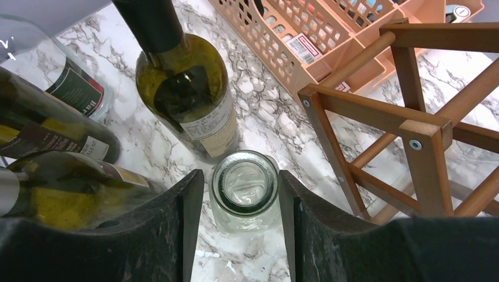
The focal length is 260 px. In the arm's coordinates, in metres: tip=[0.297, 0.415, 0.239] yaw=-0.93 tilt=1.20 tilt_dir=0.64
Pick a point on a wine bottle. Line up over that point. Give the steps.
Wine bottle: pixel (44, 126)
Going straight down, the gripper lands at: (241, 174)
Offset right in the picture: about -0.195 m
Offset up in the picture: about 0.066 m
Picture right, in the arm's axes = (cos(yaw), sin(yaw)) = (cos(-0.93), sin(-0.93)) = (0.598, -0.802)
Picture up, in the arm's axes = (-sin(yaw), cos(yaw)) = (0.802, 0.598)
Move = offset right * picture right + offset up * picture up = -0.195 * (0.598, -0.802) + 0.066 * (0.802, 0.598) = (-0.064, 0.196) m
Goal = tip + move = (0.297, 0.415) + (-0.064, 0.196) = (0.233, 0.611) m
Distance to move = sqrt((-0.064)^2 + 0.196^2) = 0.206 m
Lined up to begin with (within 0.02 m)? 0.206 >= 0.02, so no
